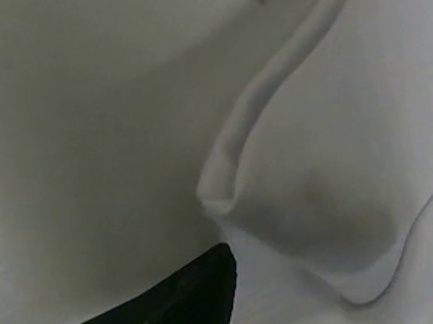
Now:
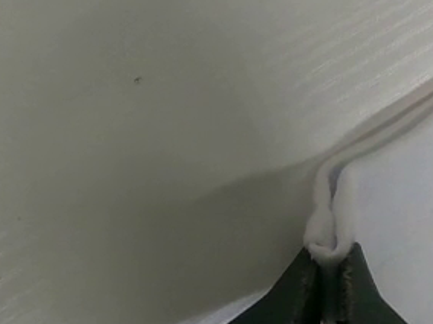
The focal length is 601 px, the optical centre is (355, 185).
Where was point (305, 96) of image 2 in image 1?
out of view
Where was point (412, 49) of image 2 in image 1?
out of view
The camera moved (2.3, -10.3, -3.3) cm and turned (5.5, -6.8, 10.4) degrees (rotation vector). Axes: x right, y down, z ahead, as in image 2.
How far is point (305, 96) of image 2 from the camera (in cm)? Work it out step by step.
Match in image 1: out of view, so can't triangulate
Depth ~ 13.8 cm
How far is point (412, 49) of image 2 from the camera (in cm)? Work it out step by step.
Match in image 1: out of view, so can't triangulate
Depth ~ 14.6 cm
